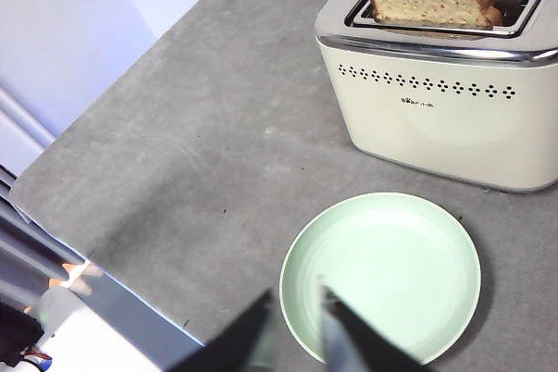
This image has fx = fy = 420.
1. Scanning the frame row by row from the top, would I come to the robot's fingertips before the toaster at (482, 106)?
No.
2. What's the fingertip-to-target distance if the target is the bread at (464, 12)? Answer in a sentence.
The bread at (464, 12) lies roughly 12.0 inches from the fingertips.
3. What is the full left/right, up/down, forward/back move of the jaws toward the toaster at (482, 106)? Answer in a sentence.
The arm brings its fingertips to the toaster at (482, 106) by translating the gripper 6.1 inches to the right, 1.2 inches up and 9.8 inches forward.
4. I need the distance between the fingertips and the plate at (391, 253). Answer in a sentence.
The plate at (391, 253) is located 12.9 inches from the end effector's fingertips.
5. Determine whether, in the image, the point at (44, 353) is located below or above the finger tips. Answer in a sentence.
In the image, the point at (44, 353) is below the finger tips.
